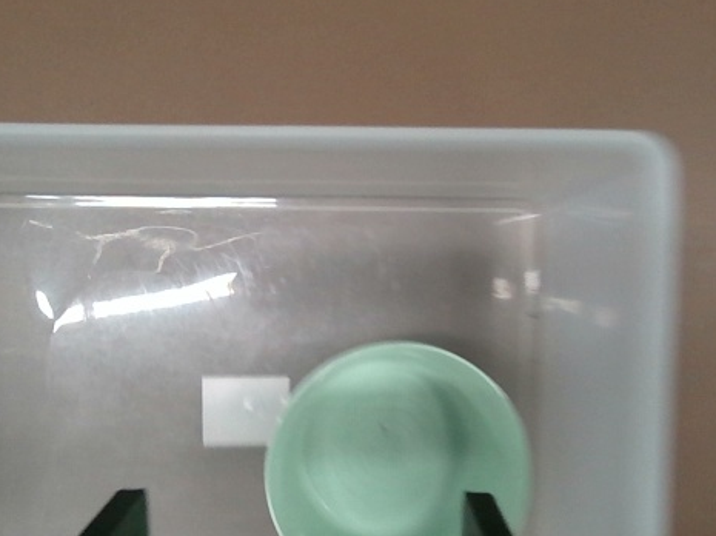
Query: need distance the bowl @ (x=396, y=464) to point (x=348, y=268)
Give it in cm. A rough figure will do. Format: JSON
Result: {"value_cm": 11}
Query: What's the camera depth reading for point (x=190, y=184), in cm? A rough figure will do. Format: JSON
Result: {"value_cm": 29}
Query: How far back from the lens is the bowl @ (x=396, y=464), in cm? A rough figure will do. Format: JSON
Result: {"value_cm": 31}
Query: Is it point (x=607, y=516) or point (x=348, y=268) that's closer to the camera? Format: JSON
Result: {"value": "point (x=607, y=516)"}
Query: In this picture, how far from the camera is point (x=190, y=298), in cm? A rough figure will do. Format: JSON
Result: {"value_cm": 30}
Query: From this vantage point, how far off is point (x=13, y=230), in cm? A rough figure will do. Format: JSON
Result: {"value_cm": 29}
